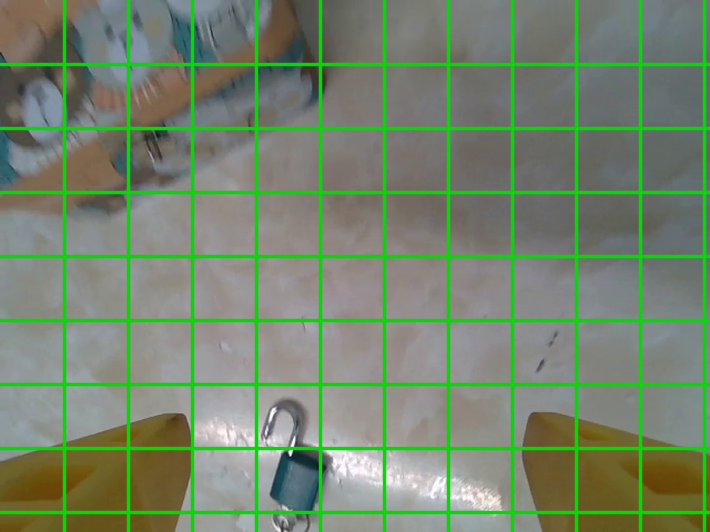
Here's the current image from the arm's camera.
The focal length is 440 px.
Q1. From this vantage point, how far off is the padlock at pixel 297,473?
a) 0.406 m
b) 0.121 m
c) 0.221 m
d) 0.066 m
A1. c

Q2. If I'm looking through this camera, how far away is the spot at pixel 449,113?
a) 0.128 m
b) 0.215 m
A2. b

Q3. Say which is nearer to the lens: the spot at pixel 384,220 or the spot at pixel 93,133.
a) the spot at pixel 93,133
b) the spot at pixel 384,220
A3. a

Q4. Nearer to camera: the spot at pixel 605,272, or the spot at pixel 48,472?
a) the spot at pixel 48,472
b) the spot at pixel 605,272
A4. a

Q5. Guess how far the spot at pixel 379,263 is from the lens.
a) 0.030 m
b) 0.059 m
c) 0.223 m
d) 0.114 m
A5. c

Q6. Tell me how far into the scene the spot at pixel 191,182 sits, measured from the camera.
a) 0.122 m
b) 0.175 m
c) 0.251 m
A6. c

